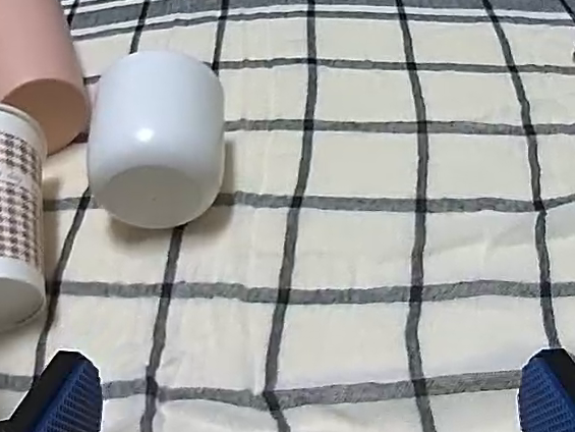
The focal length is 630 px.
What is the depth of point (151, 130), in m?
0.270
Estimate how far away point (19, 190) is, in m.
0.272
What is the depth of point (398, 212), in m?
0.303
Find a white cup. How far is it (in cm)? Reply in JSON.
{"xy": [156, 156], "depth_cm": 26.7}
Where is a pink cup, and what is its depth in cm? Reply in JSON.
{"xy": [14, 27], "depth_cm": 33.2}
